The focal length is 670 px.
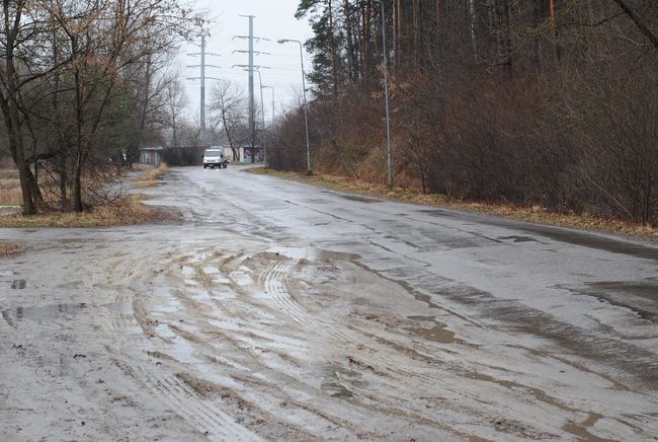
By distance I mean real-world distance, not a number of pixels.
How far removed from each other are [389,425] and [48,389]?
2724 mm

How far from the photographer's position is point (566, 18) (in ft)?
57.5

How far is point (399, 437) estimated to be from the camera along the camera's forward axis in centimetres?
427

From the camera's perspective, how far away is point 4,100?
2056cm

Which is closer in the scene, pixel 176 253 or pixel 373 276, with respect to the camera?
pixel 373 276

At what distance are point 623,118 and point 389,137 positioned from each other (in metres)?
15.5

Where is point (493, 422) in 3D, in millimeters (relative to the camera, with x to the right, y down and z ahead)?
(1109, 1355, 4543)

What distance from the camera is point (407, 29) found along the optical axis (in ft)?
147

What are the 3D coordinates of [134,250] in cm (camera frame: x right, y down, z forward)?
(-395, 60, 1365)

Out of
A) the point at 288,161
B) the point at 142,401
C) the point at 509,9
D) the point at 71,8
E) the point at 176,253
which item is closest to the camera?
the point at 142,401

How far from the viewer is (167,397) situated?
5.06 m

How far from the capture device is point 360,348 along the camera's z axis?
6496 millimetres

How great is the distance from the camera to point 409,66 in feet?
125

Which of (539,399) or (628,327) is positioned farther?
(628,327)

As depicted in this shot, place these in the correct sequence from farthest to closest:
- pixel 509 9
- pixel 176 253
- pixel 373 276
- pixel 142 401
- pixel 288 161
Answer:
pixel 288 161 → pixel 509 9 → pixel 176 253 → pixel 373 276 → pixel 142 401

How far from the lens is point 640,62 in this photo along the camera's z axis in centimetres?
1775

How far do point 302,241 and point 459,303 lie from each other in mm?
6697

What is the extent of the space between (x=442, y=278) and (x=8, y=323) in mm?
6050

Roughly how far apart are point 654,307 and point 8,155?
62276 millimetres

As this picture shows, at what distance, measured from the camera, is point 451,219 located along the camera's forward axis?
19.2m

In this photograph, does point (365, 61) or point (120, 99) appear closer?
point (120, 99)

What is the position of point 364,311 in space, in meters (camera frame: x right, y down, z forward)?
(0.44, 1.10, 8.17)

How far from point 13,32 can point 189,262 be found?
38.5ft
